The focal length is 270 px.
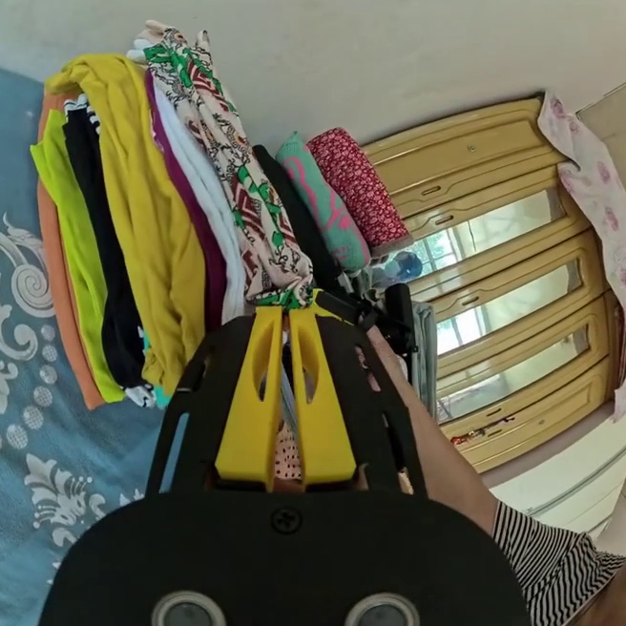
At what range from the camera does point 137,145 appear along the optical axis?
14.6cm

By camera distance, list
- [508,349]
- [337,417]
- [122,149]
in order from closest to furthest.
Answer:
[337,417] → [122,149] → [508,349]

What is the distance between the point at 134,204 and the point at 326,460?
0.607 ft

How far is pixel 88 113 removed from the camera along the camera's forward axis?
0.533ft

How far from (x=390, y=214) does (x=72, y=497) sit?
29.86 inches

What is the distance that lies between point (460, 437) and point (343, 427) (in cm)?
173.3

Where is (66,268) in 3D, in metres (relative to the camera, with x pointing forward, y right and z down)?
(0.173, -0.219, -0.042)

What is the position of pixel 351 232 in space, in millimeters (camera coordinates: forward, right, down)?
(648, 98, -199)

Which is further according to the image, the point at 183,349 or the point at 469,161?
the point at 469,161

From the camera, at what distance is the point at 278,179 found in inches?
24.33

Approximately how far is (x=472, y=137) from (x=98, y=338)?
4.663 feet

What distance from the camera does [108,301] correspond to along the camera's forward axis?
18.7 cm

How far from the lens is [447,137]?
94.6cm

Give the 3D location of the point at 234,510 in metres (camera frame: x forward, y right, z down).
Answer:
(0.046, -0.016, 0.042)

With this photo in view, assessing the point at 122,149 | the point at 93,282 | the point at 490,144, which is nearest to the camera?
the point at 122,149

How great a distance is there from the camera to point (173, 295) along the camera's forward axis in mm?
154

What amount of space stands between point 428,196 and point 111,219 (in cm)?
117.1

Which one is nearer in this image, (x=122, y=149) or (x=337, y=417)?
(x=337, y=417)

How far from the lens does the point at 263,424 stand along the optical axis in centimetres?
7.2

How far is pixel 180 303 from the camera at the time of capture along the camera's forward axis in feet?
0.509

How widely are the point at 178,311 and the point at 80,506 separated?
0.210 m

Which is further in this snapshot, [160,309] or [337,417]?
[160,309]

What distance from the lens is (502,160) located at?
3.088 feet
